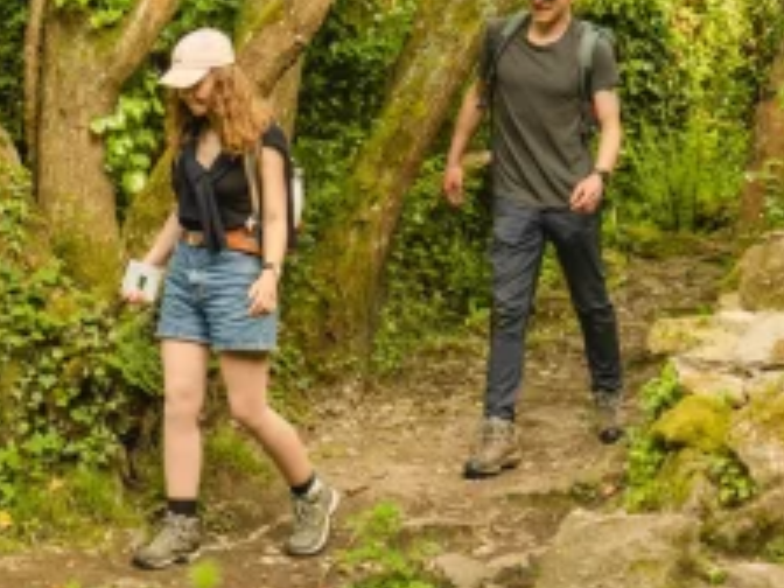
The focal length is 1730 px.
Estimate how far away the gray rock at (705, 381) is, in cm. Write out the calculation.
Edge pixels: (669, 364), (749, 388)
True size ≈ 36.0 cm
Size in pixels = √((749 − 669)² + (388 − 364)²) = 84 px
Depth = focal length × true size / size in pixels = 1730 × 36.0 / 84 = 741.4 cm
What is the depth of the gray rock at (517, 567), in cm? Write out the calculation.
Edge pixels: (488, 573), (540, 566)
True size ≈ 20.4 cm
Size in pixels = √((540 − 488)² + (573 − 566)²) = 52 px
Depth = focal length × true size / size in pixels = 1730 × 20.4 / 52 = 678.7 cm
